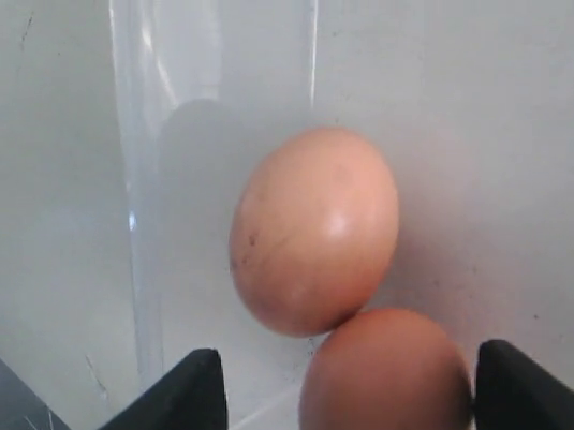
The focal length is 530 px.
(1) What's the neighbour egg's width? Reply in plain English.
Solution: Roughly 41 millimetres.
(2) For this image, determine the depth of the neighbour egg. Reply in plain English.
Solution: The neighbour egg sits about 118 millimetres away.
